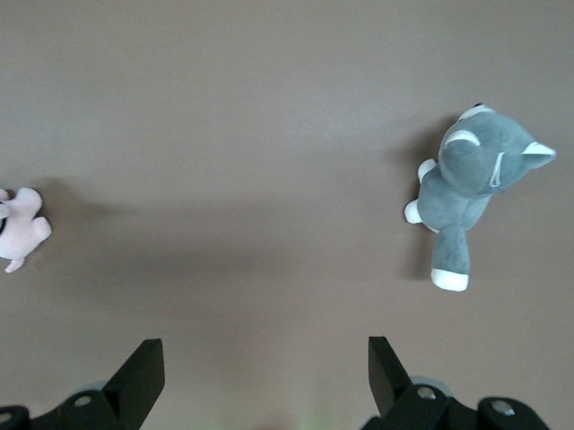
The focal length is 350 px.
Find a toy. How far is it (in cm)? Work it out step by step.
Pixel: (22, 232)
Opposite edges: (26, 188), (26, 256)
Span in the image = 256 - 188 = 68 px
Physical span: about 11.8 cm
Distance from the camera = focal length * physical span / span in the image = 350 * 11.8 / 68 = 60.7 cm
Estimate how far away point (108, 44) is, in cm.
57.0
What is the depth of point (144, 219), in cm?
62.1
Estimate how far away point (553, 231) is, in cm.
61.3
